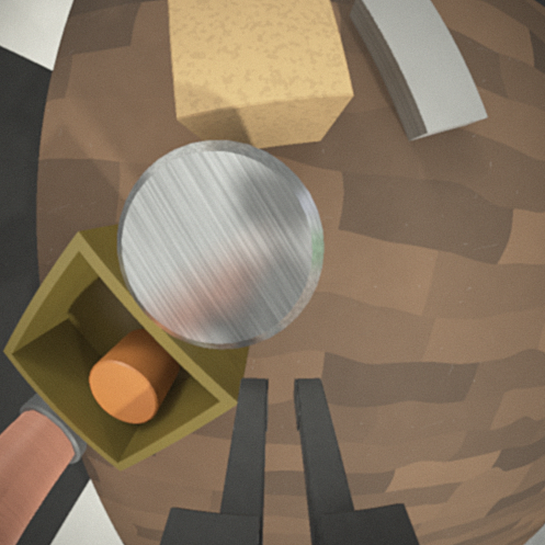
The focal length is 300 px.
Judging from the image, how far is the box at (254, 49) from the can at (220, 245)?
1: 4.0 cm
2: 7.9 cm
Answer:
2
What's farther from the viewpoint: the cylinder at (134, 377) or the can at (220, 245)?
1: the cylinder
2: the can
Answer:
1
Range to the spot at (350, 324)?
1: 22.0 cm
2: 39.2 cm
Answer:
1
